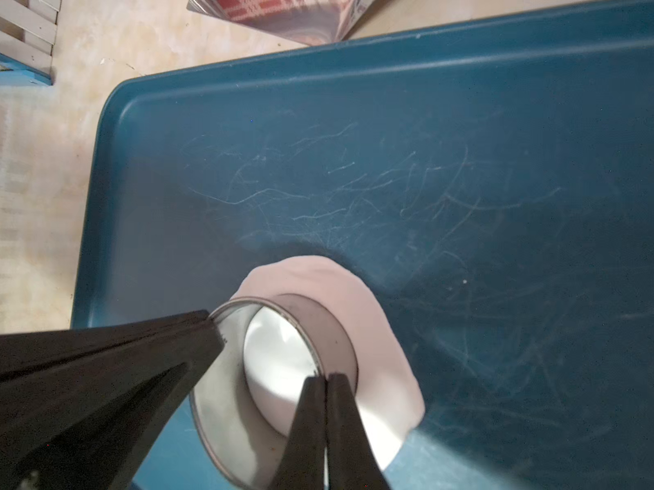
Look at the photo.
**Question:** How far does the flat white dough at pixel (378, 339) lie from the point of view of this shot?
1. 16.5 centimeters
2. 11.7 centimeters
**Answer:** 2. 11.7 centimeters

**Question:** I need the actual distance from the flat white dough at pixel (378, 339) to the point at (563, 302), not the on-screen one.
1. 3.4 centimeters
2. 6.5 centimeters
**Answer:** 2. 6.5 centimeters

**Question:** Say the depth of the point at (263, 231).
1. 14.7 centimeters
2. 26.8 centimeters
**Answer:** 1. 14.7 centimeters

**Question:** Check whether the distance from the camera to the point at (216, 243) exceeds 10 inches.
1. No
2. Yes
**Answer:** 1. No

